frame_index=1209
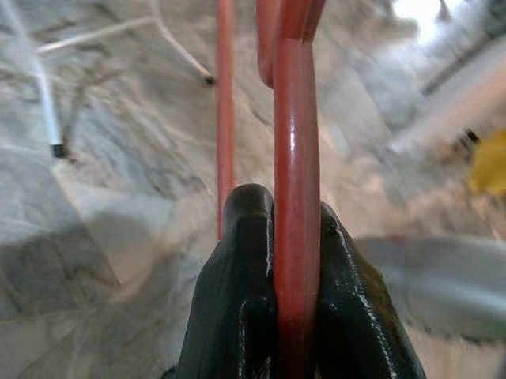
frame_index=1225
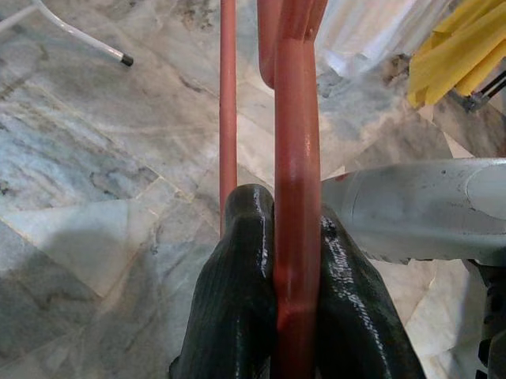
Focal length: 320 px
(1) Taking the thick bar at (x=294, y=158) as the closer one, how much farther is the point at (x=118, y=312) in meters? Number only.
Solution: 0.628
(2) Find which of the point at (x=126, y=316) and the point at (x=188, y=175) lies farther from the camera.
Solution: point at (x=188, y=175)
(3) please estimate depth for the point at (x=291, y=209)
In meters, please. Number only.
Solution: 0.061
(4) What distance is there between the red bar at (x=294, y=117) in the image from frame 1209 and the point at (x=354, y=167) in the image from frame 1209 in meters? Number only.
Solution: 1.007
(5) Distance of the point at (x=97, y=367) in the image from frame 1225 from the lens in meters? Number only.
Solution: 0.643
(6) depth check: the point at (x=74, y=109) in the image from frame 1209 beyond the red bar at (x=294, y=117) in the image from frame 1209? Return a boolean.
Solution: true
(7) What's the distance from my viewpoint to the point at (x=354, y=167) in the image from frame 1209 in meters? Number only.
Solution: 1.021
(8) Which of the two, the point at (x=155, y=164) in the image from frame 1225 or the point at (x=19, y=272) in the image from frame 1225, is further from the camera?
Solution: point at (x=155, y=164) in the image from frame 1225
